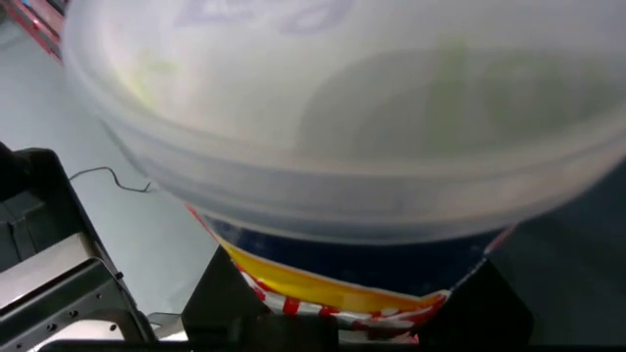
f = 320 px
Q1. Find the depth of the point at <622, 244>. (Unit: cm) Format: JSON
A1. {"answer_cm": 25.5}

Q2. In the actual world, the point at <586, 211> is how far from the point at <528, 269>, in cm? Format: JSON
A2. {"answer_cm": 8.2}

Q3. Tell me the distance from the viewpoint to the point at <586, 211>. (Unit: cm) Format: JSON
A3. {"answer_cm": 27.2}

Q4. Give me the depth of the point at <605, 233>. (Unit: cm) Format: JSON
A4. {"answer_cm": 26.1}

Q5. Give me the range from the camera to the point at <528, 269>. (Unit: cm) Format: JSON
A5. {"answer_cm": 24.8}

